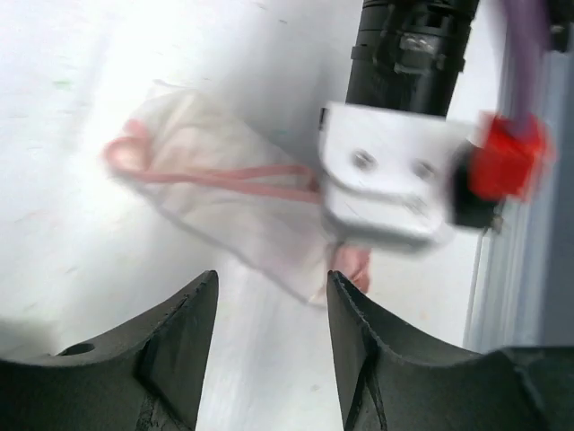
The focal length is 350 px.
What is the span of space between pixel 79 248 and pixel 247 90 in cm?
16.3

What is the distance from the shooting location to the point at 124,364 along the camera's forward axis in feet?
0.200

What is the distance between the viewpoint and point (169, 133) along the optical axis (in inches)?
9.69

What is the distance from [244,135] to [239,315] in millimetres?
134

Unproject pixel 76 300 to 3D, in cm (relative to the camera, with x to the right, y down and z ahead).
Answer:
(-13.5, 5.1, 21.7)

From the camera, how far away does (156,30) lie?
0.249 meters

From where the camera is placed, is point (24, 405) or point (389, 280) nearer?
point (24, 405)

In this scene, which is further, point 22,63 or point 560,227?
point 560,227

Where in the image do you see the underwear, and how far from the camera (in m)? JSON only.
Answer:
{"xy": [216, 175], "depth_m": 0.255}

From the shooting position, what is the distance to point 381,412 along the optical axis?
0.217ft

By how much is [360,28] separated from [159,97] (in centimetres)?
14.6

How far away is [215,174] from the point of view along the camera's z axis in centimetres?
25.5

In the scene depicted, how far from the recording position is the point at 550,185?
1.244ft

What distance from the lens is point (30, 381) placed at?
0.042m

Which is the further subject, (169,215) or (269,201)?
(269,201)

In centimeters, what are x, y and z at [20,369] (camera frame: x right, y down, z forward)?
(-3.2, 1.8, 4.0)

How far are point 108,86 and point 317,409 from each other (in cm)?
27.9

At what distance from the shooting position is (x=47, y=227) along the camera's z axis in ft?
0.704
